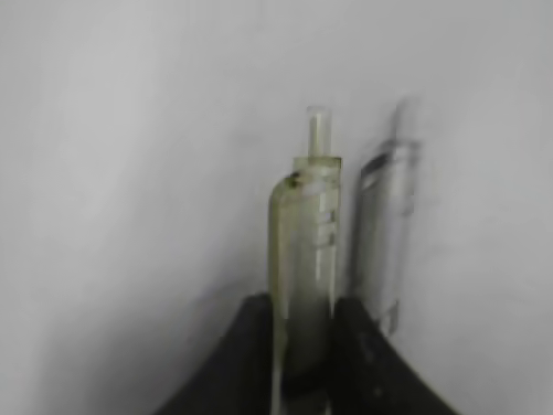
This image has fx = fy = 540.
viewer distance to pixel (361, 68):
5.8 in.
pixel (256, 64) depth value:
5.6 in.
est. distance pixel (191, 62) to pixel (61, 330):
3.0 in.
straight-line distance pixel (481, 253) to pixel (486, 85):
1.9 in.
pixel (256, 64) distance from pixel (177, 380):
3.4 in.
estimated depth of pixel (481, 253):
6.2 in.
